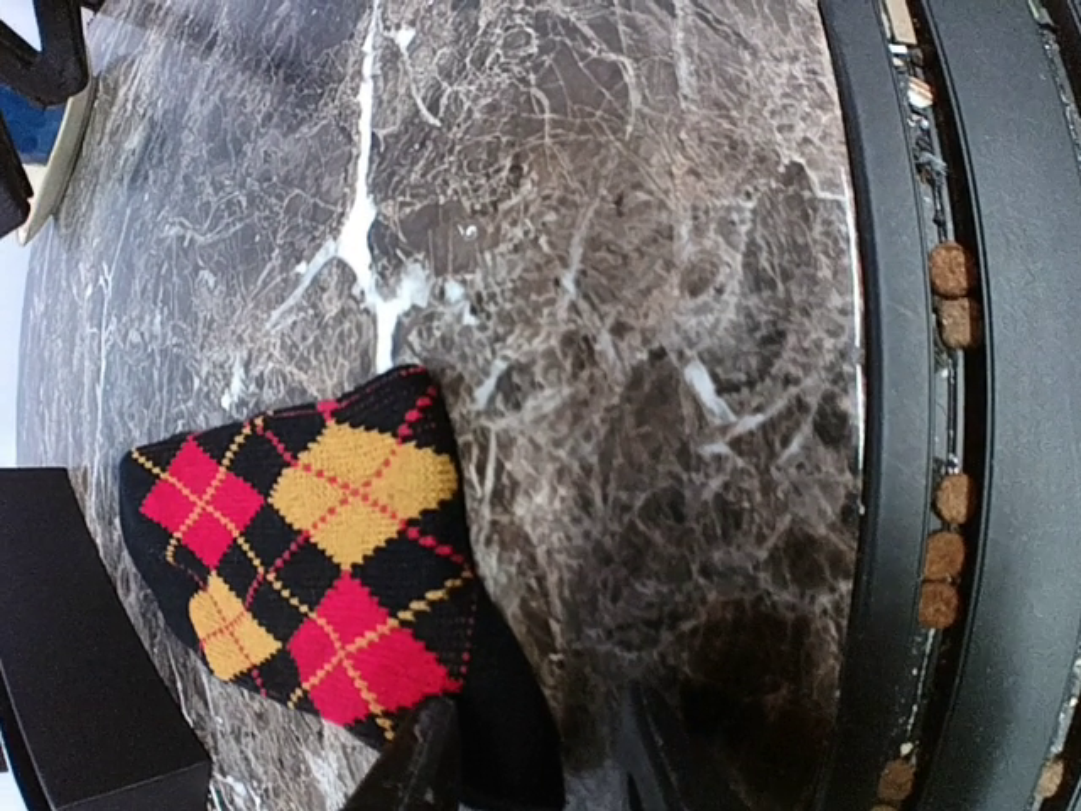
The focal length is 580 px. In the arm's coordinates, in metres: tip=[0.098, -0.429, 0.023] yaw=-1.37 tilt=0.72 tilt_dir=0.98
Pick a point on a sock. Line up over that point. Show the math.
Sock: pixel (298, 536)
Where the gripper would land: (576, 683)
Gap right in the image ≈ -0.066 m
Gap up in the image ≈ 0.026 m
Image right, in the arm's axes = (cos(yaw), sin(yaw)) = (cos(-1.37), sin(-1.37)) = (0.199, -0.980)
Image up, in the arm's axes = (-sin(yaw), cos(yaw)) = (0.980, 0.199)
Move = gap right × image right + gap up × image up = -0.066 × (0.199, -0.980) + 0.026 × (0.980, 0.199) = (0.012, 0.070) m
Goal = tip + move = (0.098, -0.429) + (0.012, 0.070) = (0.110, -0.359) m
Distance to move = √(0.012² + 0.070²) = 0.071 m
Lined up before the move (within 0.02 m)? 0.071 ≥ 0.02, so no
